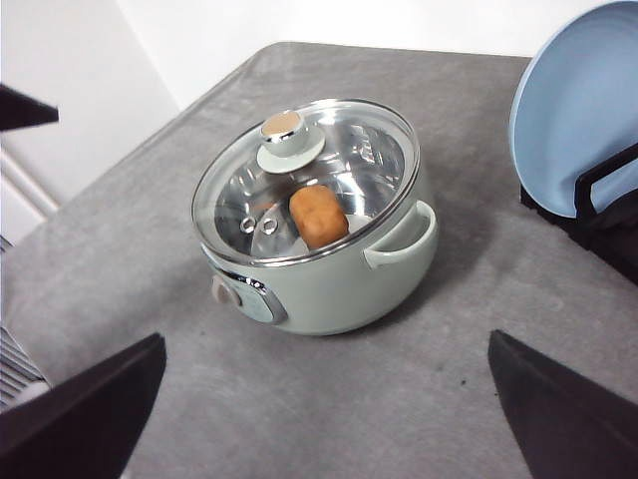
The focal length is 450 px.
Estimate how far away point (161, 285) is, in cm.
61.0
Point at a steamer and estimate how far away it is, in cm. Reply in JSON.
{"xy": [319, 249], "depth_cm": 37.7}
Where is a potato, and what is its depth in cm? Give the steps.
Location: (319, 216)
Opposite edges: (296, 225), (339, 204)
Size in pixels = √((339 - 296)² + (225 - 204)²) = 48 px
Real size ≈ 5.1 cm
Distance from the camera = focal length × real size / size in pixels = 450 × 5.1 / 48 = 47.8 cm
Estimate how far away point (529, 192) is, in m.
0.439
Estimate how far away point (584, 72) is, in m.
0.433
